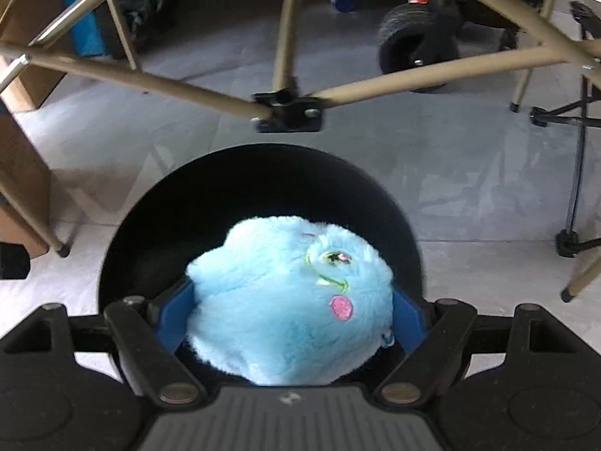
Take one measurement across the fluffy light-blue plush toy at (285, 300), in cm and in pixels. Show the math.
Real size: about 6.5 cm
Endpoints: (195, 302), (392, 299)
Size in the image = sqrt((392 - 195)^2 + (302 - 299)^2) = 197 px
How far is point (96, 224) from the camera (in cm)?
60.1
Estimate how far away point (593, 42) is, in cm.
17.8
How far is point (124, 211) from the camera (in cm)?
61.4
